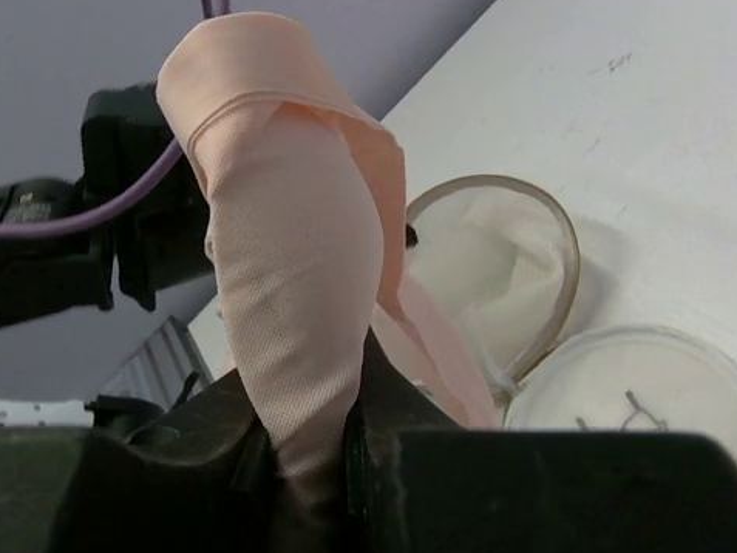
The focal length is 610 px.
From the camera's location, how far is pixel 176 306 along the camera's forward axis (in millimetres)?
797

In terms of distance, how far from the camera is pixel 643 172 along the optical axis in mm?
510

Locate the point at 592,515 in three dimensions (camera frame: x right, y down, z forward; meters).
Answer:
(0.011, 0.012, 0.032)

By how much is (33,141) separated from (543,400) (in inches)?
22.25

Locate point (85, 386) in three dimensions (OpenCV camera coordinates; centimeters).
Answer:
(-37.0, 14.5, 78.6)

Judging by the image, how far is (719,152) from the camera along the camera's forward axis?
0.48m

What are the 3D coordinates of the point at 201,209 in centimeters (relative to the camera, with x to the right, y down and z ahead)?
(-9.5, -3.8, 34.3)

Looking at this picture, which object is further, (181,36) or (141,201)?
(181,36)

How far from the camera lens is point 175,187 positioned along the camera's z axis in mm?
322

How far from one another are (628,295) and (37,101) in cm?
59.3

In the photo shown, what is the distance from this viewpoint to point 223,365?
69.1 cm

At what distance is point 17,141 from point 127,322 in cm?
26.3

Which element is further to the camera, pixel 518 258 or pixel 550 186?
pixel 550 186

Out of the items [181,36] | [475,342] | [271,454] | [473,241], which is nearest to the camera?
[271,454]

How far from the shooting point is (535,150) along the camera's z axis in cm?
59.6

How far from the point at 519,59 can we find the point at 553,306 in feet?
1.20

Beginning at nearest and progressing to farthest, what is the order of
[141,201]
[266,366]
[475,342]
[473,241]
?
[266,366]
[141,201]
[475,342]
[473,241]

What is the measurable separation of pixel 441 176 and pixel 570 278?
0.25 m

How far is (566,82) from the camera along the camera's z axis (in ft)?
2.05

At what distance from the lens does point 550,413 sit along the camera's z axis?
442 mm

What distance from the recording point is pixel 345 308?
0.304 ft

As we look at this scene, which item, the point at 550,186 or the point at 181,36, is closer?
the point at 550,186
